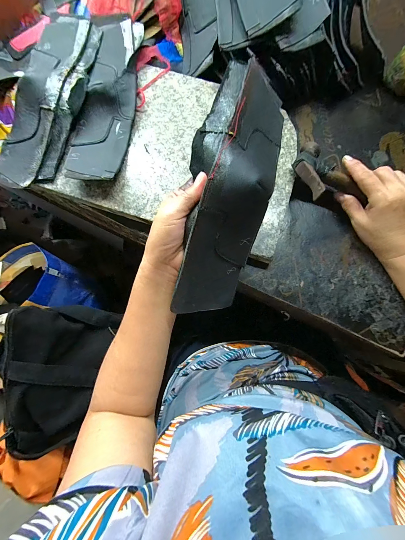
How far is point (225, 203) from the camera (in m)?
0.205
